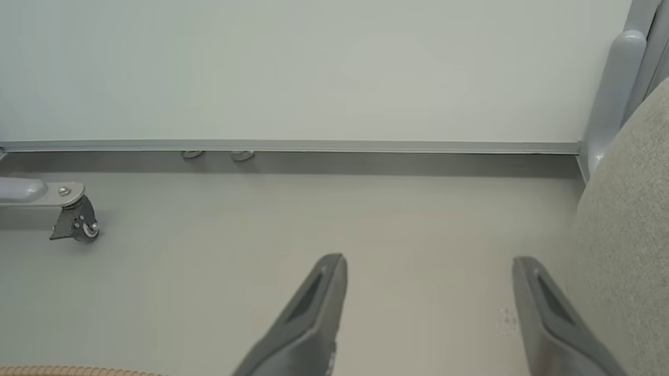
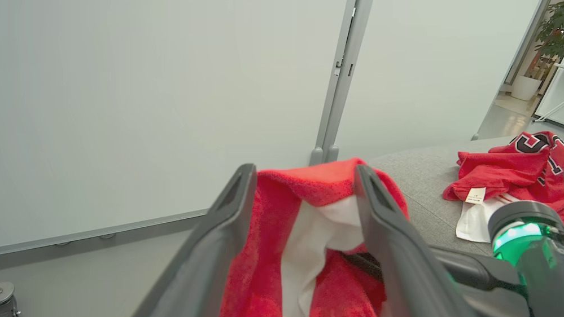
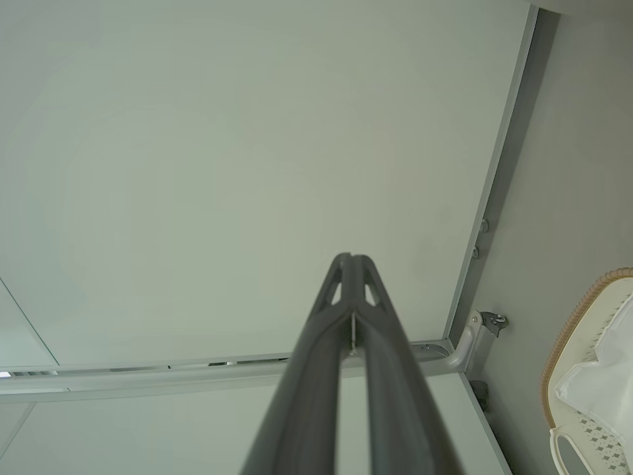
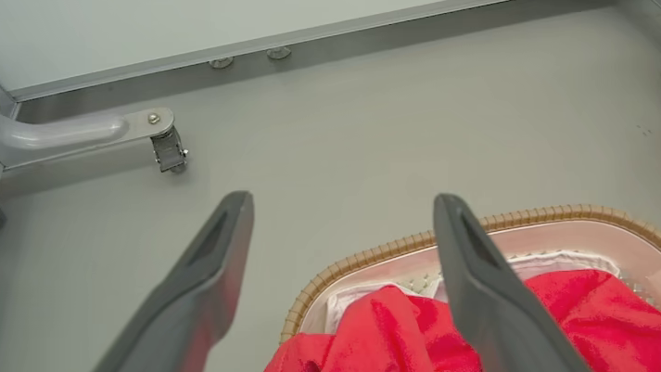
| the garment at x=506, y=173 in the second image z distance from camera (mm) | 428 |
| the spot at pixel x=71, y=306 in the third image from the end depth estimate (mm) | 556 |
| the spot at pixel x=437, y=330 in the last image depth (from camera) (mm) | 325 |
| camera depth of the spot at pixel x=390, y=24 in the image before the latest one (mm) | 557 |
